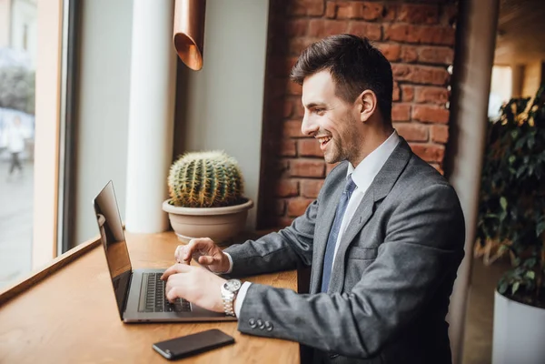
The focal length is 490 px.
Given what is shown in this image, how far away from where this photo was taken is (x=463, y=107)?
7.60ft

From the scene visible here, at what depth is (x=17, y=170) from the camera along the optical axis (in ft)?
6.48

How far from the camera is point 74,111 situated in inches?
86.7

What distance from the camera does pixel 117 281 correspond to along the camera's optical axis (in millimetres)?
1242

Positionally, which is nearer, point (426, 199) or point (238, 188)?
point (426, 199)

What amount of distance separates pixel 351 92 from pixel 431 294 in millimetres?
584

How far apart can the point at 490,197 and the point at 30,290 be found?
2.41m

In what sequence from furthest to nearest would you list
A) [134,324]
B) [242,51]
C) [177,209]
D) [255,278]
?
[242,51]
[177,209]
[255,278]
[134,324]

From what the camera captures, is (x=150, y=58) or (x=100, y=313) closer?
(x=100, y=313)

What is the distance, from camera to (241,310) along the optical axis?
1.09 meters

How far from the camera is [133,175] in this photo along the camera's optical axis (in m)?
2.06

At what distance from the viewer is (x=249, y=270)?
1532 mm

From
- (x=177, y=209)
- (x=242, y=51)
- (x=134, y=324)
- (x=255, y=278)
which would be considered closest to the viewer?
(x=134, y=324)

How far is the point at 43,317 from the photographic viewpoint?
3.75 ft

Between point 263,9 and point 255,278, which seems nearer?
point 255,278

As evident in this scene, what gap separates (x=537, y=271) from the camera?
268cm

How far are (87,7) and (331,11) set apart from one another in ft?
3.58

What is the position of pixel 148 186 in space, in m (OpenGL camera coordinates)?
(-0.52, -0.02, -2.05)

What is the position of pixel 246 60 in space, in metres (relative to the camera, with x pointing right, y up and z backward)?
(-0.11, 0.54, -2.15)

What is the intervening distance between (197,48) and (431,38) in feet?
3.67

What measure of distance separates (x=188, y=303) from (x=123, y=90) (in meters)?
1.30

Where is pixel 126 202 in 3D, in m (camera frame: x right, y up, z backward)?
(-0.64, -0.09, -2.13)

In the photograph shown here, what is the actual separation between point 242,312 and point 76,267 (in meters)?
0.70
